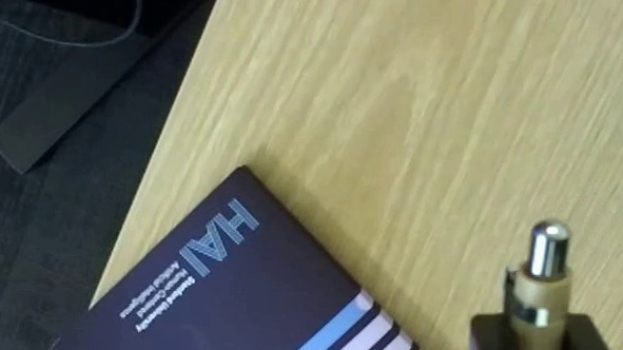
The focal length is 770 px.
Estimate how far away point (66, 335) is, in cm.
36.1
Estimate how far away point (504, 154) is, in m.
0.358
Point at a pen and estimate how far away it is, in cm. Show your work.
Location: (541, 276)
Endpoints: (506, 313), (566, 316)
Apparent span = √((566 - 506)² + (316 - 313)²) = 60 px
Physical span ≈ 1.2 cm
Depth = focal length · physical span / apparent span = 770 · 1.2 / 60 = 15.4 cm
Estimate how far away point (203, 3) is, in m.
1.056
